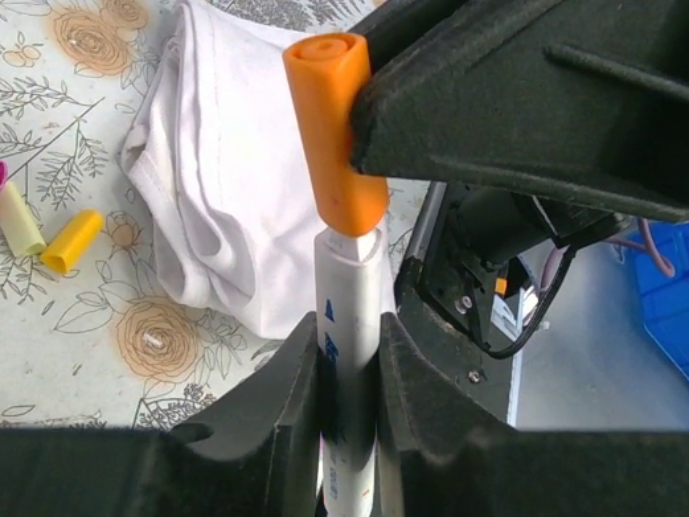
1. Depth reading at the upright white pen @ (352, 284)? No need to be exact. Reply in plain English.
Roughly 10 cm from the viewpoint.
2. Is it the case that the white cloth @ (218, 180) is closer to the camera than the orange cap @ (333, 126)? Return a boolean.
false
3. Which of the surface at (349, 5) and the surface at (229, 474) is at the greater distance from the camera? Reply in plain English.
The surface at (349, 5).
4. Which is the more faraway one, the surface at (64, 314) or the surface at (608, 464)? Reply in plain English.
The surface at (64, 314) sits farther back.
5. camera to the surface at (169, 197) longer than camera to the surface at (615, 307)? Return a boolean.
false
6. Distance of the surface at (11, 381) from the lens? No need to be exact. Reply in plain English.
21 cm.
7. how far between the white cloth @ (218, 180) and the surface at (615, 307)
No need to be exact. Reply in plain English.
Somewhere around 53 cm.
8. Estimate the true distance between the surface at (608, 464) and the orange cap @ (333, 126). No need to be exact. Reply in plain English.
Close to 6 cm.
